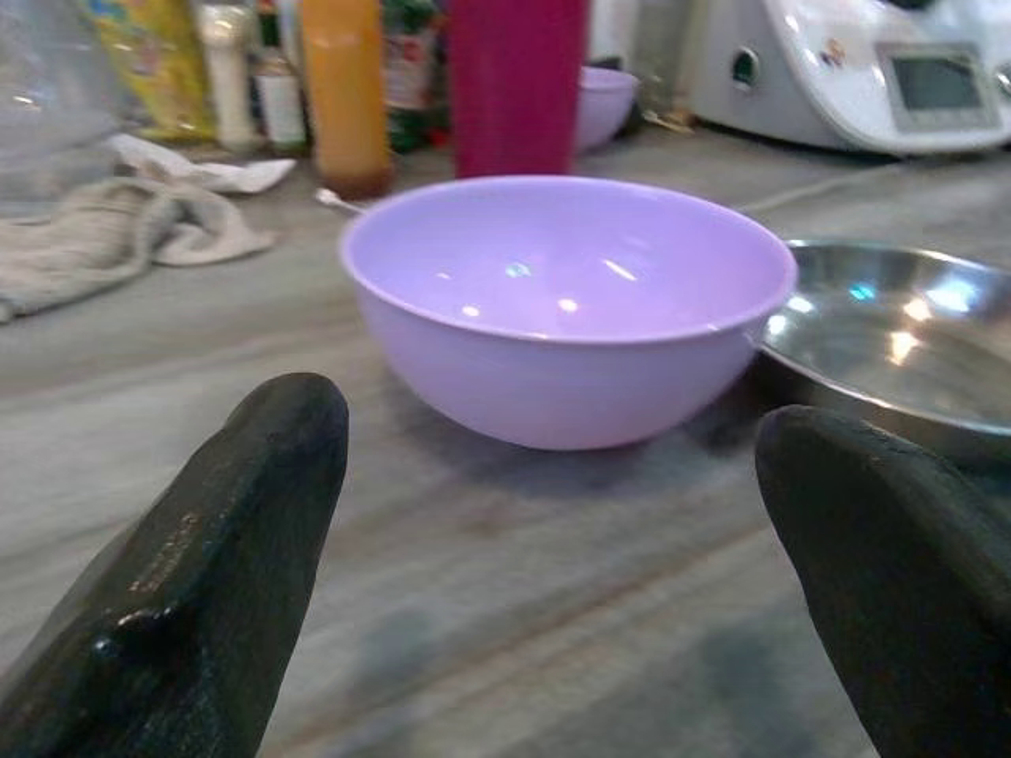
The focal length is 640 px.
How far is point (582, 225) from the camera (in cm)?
25.5
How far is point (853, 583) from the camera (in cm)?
7.7
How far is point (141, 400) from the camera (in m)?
0.225
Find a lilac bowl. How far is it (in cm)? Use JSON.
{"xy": [559, 311], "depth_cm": 24.9}
